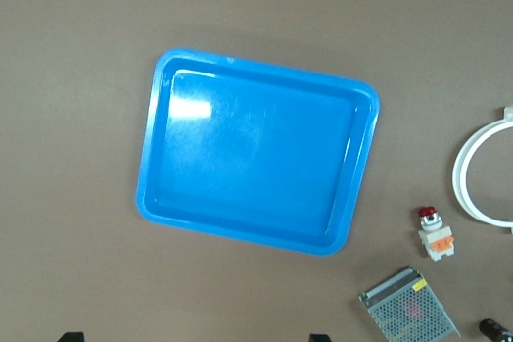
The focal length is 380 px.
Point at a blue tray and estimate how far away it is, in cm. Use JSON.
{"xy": [257, 148], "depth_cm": 59.7}
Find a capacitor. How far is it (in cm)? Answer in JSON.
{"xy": [503, 337], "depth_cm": 57.9}
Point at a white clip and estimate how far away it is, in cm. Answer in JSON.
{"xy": [512, 120], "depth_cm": 55.2}
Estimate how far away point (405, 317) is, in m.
0.596
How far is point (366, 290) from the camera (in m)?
0.632
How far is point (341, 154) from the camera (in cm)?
59.1
